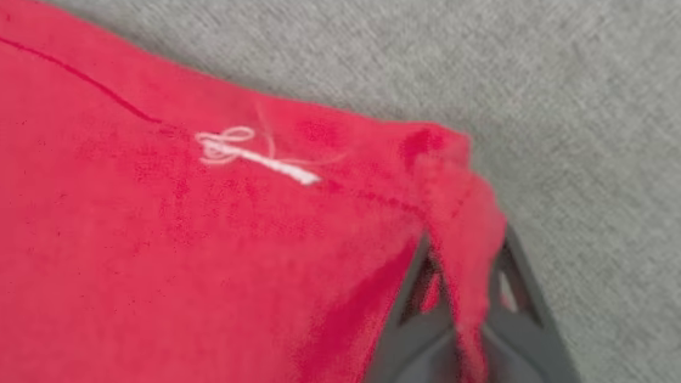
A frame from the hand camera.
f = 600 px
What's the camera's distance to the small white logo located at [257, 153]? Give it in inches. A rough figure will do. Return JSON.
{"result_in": 6}
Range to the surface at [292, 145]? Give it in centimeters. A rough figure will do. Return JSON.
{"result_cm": 14}
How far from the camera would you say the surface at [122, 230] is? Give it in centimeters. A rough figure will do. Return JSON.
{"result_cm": 15}
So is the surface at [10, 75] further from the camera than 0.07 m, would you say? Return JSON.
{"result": true}
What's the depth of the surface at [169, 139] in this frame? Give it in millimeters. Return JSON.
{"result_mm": 146}
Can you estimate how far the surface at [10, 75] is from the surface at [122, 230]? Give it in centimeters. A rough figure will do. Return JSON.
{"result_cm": 4}
